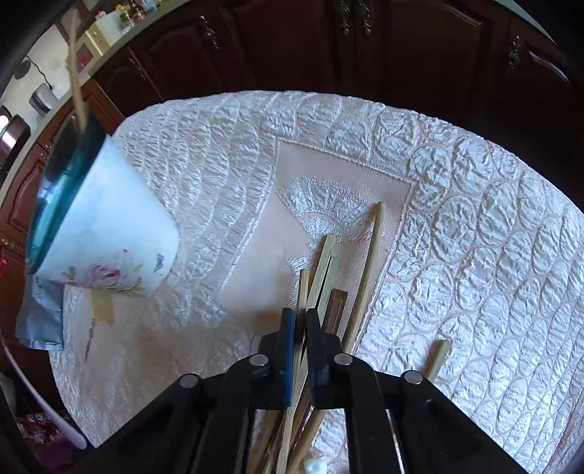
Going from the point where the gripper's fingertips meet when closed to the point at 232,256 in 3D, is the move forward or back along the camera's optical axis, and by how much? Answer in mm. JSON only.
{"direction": "forward", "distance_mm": 31}

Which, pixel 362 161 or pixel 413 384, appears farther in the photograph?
pixel 362 161

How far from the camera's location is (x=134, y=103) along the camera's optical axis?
683mm

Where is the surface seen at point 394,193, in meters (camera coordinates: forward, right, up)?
(0.129, 0.064, 0.042)

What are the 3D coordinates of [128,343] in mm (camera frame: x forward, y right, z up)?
(156, -153, -78)

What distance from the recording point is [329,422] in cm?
11.0

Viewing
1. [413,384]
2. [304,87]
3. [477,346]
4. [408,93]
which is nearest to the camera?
[413,384]

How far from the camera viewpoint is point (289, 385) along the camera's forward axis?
70mm

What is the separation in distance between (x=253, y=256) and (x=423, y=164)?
13.1cm

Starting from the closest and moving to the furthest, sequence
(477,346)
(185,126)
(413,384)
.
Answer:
(413,384) < (477,346) < (185,126)

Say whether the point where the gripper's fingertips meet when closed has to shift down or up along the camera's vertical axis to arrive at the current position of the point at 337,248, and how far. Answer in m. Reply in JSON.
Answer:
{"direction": "up", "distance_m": 0.044}

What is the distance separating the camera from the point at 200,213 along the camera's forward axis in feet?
0.599

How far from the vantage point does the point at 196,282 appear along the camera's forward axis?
16.2 cm

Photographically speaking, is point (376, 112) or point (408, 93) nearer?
point (376, 112)

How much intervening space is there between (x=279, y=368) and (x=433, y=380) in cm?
10.4

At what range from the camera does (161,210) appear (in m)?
0.164

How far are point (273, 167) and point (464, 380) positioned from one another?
205 millimetres

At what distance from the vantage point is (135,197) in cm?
12.4

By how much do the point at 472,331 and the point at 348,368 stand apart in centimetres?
10.4

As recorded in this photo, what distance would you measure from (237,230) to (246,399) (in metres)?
0.129

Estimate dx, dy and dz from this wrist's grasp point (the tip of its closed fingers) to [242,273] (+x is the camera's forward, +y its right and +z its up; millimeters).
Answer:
(26, -37, 27)

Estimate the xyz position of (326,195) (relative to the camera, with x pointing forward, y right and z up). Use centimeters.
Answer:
(14.8, 2.2, 4.3)

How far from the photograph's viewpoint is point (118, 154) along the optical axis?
0.105 m

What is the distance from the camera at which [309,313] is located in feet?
0.370

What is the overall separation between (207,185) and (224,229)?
0.051m

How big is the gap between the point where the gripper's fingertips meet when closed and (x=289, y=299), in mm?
17

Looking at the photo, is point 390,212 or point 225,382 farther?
point 390,212
